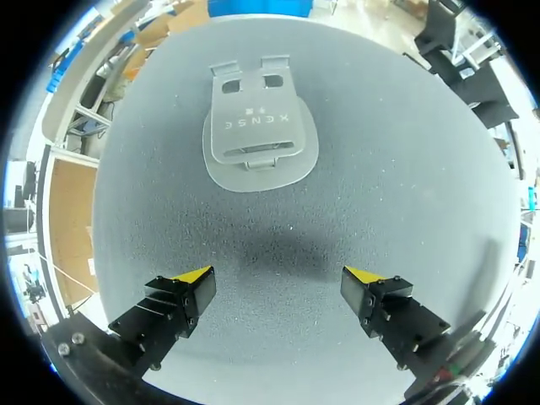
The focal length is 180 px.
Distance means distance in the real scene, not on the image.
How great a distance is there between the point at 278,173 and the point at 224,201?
0.140ft

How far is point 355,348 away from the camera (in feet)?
0.40

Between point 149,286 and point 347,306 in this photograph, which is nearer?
point 149,286

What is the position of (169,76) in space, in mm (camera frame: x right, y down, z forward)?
(-115, -140, 121)

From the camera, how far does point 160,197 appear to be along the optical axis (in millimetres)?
120

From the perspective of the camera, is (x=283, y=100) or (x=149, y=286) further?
(x=283, y=100)

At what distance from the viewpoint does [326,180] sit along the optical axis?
123 mm

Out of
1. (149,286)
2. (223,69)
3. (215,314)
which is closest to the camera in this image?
(149,286)

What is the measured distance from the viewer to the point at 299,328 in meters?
0.12

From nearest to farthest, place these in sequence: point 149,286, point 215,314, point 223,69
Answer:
point 149,286 → point 223,69 → point 215,314

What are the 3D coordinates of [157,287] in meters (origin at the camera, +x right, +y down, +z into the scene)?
(-0.056, 0.036, 0.062)

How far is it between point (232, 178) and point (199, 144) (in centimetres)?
4.0

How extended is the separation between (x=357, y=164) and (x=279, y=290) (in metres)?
0.11

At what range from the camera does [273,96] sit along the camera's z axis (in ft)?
0.34

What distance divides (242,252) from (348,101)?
151 mm

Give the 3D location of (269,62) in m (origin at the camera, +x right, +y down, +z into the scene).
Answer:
(-0.006, -0.108, 0.097)

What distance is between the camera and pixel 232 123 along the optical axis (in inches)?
3.99

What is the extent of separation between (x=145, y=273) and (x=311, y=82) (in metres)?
0.23

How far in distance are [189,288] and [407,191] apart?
17.4 centimetres

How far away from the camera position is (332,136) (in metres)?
0.12

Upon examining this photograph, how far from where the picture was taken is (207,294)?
9.1cm

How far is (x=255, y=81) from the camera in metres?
0.10
